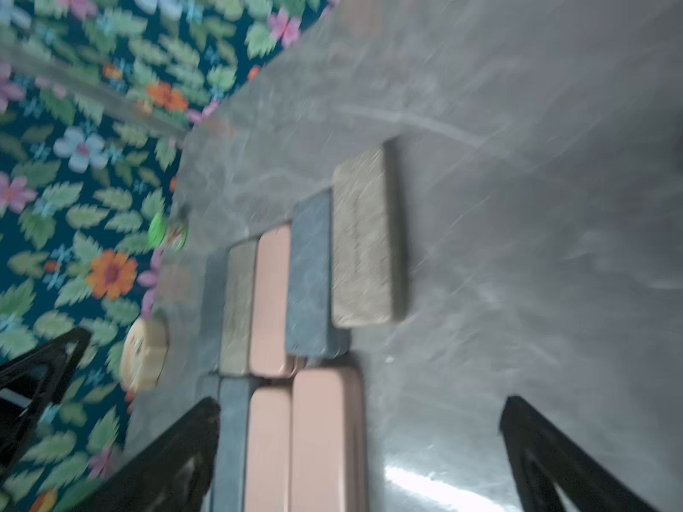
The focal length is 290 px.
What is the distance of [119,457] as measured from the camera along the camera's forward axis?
679mm

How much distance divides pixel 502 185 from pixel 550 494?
19.6 centimetres

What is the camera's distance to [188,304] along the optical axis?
0.57 metres

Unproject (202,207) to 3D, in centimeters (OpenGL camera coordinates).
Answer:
(-29.2, 9.7, -61.4)

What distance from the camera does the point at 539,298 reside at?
0.631ft

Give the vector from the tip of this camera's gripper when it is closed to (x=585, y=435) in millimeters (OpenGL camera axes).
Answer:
(140, -50, -70)

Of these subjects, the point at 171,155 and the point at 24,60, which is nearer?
the point at 24,60

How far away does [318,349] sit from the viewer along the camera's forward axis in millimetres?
276

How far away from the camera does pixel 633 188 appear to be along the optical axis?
169mm

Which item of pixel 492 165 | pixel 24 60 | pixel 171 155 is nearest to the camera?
pixel 492 165

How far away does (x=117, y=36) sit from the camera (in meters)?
0.54

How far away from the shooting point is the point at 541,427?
0.249 feet

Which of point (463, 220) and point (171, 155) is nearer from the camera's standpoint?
point (463, 220)

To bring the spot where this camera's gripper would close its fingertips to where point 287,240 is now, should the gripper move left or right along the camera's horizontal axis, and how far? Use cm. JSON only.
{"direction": "left", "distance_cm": 6.7}

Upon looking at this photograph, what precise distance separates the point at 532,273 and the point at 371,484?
0.21 meters

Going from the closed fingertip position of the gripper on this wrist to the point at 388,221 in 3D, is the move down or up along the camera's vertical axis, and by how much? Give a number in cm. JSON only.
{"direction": "up", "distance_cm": 7.7}

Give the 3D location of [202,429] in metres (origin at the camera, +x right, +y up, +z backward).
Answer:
(-0.045, -0.052, -0.095)

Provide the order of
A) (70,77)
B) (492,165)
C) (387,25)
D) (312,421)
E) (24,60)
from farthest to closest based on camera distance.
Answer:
(70,77) > (24,60) > (387,25) > (312,421) > (492,165)

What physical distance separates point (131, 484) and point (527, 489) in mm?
104

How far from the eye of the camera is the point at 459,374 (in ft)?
0.72

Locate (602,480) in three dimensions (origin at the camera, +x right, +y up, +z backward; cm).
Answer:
(5.6, -4.5, -6.1)

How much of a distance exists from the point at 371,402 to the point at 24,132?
815 mm

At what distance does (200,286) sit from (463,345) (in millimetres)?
493

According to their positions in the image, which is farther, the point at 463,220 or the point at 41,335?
the point at 41,335

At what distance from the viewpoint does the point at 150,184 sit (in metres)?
0.74

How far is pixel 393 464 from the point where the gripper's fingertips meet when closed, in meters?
0.19

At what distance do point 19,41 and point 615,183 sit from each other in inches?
35.62
